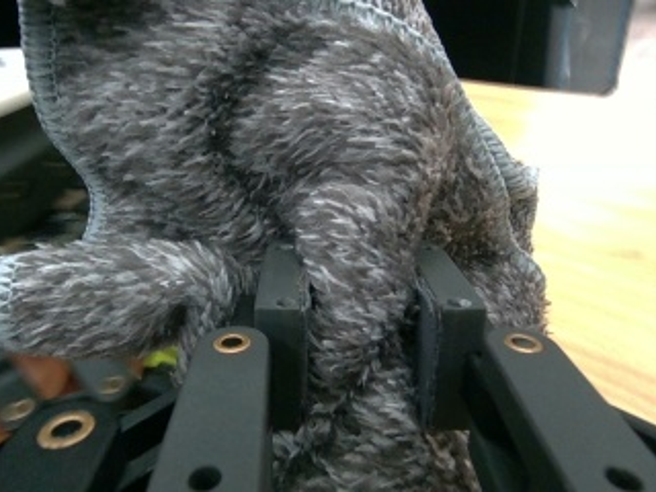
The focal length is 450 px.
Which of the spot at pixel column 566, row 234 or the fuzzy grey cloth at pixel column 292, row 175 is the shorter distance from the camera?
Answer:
the fuzzy grey cloth at pixel column 292, row 175
